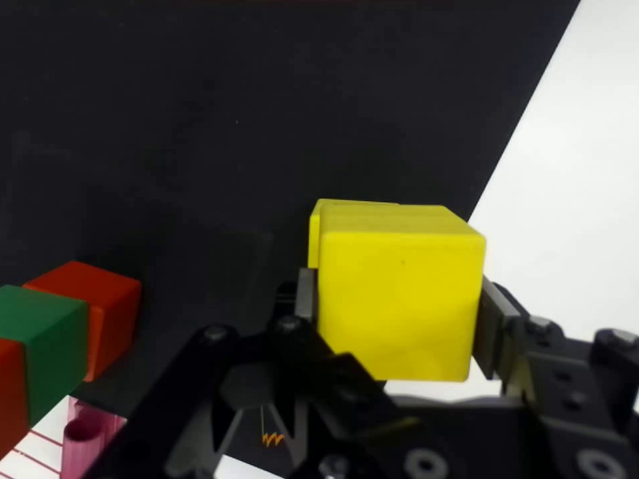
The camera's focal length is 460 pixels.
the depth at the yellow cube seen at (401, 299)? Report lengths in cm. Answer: 14.7
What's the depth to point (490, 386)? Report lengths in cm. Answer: 29.8
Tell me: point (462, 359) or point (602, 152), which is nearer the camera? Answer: point (462, 359)
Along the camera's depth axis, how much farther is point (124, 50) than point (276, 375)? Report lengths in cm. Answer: 14.4
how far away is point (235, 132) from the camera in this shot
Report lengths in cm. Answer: 26.9
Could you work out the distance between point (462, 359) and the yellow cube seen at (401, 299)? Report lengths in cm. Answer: 3.0
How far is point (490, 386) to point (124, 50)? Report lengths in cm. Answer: 30.6
